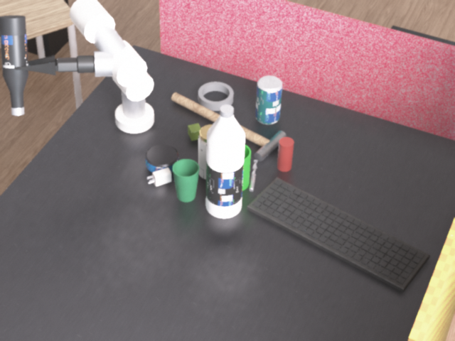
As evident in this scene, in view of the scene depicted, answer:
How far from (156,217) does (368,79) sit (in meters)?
0.837

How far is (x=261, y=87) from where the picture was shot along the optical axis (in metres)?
2.505

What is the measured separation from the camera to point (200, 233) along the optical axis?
229.1 cm

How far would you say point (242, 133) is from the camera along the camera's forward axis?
2.185 m

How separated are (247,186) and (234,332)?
44.8 cm

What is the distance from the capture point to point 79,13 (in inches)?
89.08

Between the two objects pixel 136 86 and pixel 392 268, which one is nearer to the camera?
pixel 392 268

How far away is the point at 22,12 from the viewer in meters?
3.693

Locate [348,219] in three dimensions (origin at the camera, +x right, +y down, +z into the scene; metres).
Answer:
(0.293, 0.119, 2.312)

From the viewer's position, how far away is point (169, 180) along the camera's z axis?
2404 millimetres

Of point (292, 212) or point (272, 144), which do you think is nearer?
point (292, 212)

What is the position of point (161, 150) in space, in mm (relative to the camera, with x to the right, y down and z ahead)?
(-170, -50, 2445)

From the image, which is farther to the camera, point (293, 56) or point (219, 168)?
point (293, 56)

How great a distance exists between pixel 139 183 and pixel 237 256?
13.45 inches

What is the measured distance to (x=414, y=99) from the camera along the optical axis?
2.766 m

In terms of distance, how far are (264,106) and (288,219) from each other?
0.371 meters

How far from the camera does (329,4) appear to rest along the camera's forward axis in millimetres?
4600

